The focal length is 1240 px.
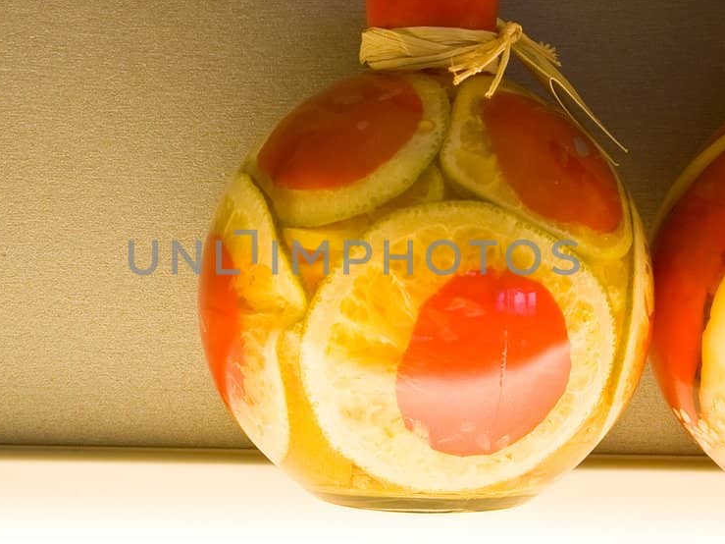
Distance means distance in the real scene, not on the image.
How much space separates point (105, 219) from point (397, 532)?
246 mm

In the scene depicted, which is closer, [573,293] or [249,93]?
[573,293]

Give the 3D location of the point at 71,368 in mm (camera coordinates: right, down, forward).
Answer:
(-172, 57, 731)

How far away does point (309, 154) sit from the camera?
21.0 inches

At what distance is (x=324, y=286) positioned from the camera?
517 mm

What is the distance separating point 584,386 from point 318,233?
0.13 metres

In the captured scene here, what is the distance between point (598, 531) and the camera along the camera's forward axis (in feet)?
2.10

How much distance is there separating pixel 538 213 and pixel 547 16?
0.22m

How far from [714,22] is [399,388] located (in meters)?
0.33

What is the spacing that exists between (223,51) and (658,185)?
0.26 metres

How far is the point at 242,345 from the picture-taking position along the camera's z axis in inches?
21.2

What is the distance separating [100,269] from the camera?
72 cm

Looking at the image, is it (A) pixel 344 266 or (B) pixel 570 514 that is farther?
(B) pixel 570 514

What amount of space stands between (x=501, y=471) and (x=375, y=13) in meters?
0.22

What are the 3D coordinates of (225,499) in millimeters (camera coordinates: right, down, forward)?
(-74, 122, 669)

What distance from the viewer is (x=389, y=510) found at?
56 cm

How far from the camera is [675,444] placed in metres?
0.74

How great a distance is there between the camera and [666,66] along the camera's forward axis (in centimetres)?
71

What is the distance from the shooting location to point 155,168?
71cm

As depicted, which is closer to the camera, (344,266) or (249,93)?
(344,266)

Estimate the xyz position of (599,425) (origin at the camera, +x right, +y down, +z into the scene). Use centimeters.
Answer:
(11, 7, 55)
